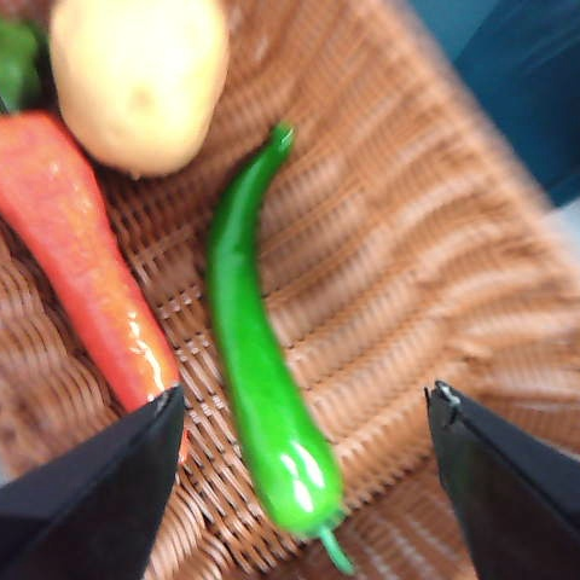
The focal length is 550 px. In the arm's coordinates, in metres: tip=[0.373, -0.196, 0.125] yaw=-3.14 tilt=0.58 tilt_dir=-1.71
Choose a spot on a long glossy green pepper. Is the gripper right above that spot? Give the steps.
Long glossy green pepper: at (264, 361)
Spot straight below the gripper: (292, 404)
Gap right in the picture: about -0.010 m
Gap up in the picture: about 0.015 m
Picture right, in the arm's axes = (cos(yaw), sin(yaw)) = (cos(-3.14), sin(-3.14)) = (-1.000, -0.002)
Picture up, in the arm's axes = (-sin(yaw), cos(yaw)) = (0.002, -1.000)
Move = gap right * picture right + gap up * picture up = -0.010 * (-1.000, -0.002) + 0.015 * (0.002, -1.000) = (0.010, -0.015) m
New position = tip + move = (0.373, -0.196) + (0.010, -0.015) = (0.383, -0.211) m
Distance to move = sqrt(0.010^2 + (-0.015)^2) = 0.018 m
Lined up (within 0.02 m)? 0.018 < 0.02, so yes
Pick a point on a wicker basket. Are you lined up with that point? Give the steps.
Wicker basket: at (456, 303)
Spot straight below the gripper: (292, 404)
Gap right in the picture: about 0.075 m
Gap up in the picture: about 0.044 m
Picture right, in the arm's axes = (cos(yaw), sin(yaw)) = (cos(-3.14), sin(-3.14)) = (-1.000, -0.002)
Picture up, in the arm's axes = (-sin(yaw), cos(yaw)) = (0.002, -1.000)
Move = gap right * picture right + gap up * picture up = 0.075 * (-1.000, -0.002) + 0.044 * (0.002, -1.000) = (-0.075, -0.044) m
New position = tip + move = (0.373, -0.196) + (-0.075, -0.044) = (0.298, -0.240) m
Distance to move = sqrt((-0.075)^2 + (-0.044)^2) = 0.087 m
Lined up (within 0.02 m)? 0.087 >= 0.02, so no
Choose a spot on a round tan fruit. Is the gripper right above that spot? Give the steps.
Round tan fruit: at (143, 79)
Spot straight below the gripper: (292, 404)
Gap right in the picture: about -0.054 m
Gap up in the picture: about 0.110 m
Picture right, in the arm's axes = (cos(yaw), sin(yaw)) = (cos(-3.14), sin(-3.14)) = (-1.000, -0.002)
Picture up, in the arm's axes = (-sin(yaw), cos(yaw)) = (0.002, -1.000)
Move = gap right * picture right + gap up * picture up = -0.054 * (-1.000, -0.002) + 0.110 * (0.002, -1.000) = (0.054, -0.110) m
New position = tip + move = (0.373, -0.196) + (0.054, -0.110) = (0.427, -0.306) m
Distance to move = sqrt(0.054^2 + (-0.110)^2) = 0.123 m
Lined up (within 0.02 m)? 0.123 >= 0.02, so no
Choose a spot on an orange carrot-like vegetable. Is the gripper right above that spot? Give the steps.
Orange carrot-like vegetable: at (69, 242)
Spot straight below the gripper: (292, 404)
Gap right in the picture: about -0.080 m
Gap up in the picture: about 0.057 m
Picture right, in the arm's axes = (cos(yaw), sin(yaw)) = (cos(-3.14), sin(-3.14)) = (-1.000, -0.002)
Picture up, in the arm's axes = (-sin(yaw), cos(yaw)) = (0.002, -1.000)
Move = gap right * picture right + gap up * picture up = -0.080 * (-1.000, -0.002) + 0.057 * (0.002, -1.000) = (0.080, -0.057) m
New position = tip + move = (0.373, -0.196) + (0.080, -0.057) = (0.453, -0.253) m
Distance to move = sqrt(0.080^2 + (-0.057)^2) = 0.098 m
Lined up (within 0.02 m)? 0.098 >= 0.02, so no
